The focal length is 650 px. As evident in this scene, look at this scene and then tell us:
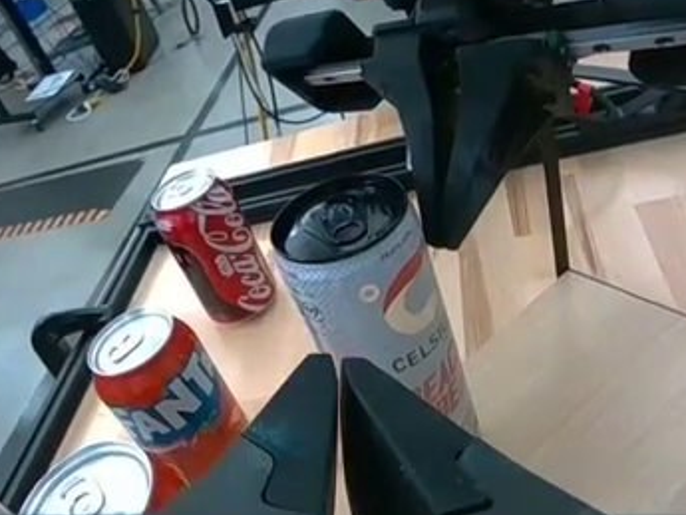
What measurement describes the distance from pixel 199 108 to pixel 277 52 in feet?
10.593

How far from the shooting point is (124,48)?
411.4 centimetres

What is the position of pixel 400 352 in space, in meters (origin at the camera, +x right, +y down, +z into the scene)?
(0.022, 0.038, 0.256)

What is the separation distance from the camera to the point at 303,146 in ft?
2.426

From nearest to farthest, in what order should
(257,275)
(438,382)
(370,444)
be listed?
(370,444) < (438,382) < (257,275)

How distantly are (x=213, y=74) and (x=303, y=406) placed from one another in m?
3.817

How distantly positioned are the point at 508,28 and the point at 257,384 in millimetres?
311

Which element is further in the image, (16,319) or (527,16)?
(16,319)

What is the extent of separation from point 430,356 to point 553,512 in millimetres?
209

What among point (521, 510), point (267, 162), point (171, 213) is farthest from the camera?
point (267, 162)

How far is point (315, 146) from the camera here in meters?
0.730

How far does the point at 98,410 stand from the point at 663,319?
40.6 centimetres

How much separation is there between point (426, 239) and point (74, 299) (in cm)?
226.9

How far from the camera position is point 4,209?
10.246 ft

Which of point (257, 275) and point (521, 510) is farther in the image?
point (257, 275)

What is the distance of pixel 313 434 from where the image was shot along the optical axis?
0.245ft

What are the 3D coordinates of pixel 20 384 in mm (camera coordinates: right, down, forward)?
(-1042, 411, 1975)

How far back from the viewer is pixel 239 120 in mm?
3080

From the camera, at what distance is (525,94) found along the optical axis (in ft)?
0.851

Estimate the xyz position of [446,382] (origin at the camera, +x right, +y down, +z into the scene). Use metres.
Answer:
(0.043, 0.054, 0.281)

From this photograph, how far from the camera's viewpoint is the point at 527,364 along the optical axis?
36.3 cm

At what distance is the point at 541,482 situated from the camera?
6.6cm

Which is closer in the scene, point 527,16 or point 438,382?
point 527,16
